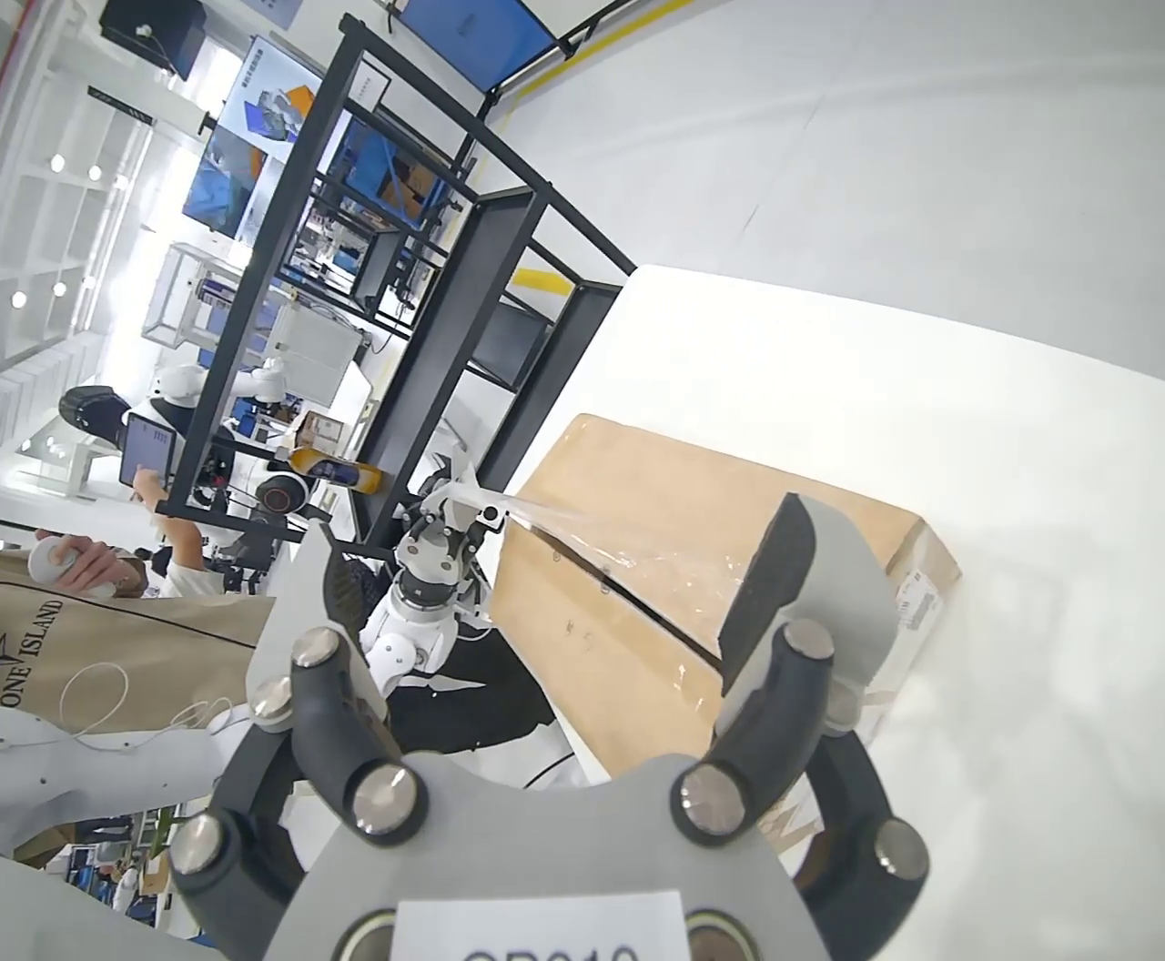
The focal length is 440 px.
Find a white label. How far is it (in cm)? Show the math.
Location: (612, 925)
Opposite edges: (395, 925), (684, 925)
Apparent size = 684 - 395 = 289 px
Physical size ≈ 3.1 cm
Distance from the camera = focal length * physical size / apparent size = 440 * 3.1 / 289 = 4.7 cm
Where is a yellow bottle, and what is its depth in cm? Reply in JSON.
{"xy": [317, 465], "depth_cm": 89.5}
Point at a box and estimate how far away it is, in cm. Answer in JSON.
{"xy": [669, 519], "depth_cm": 31.0}
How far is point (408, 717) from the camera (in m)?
0.86
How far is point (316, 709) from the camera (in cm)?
7.0
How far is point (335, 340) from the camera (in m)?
3.71
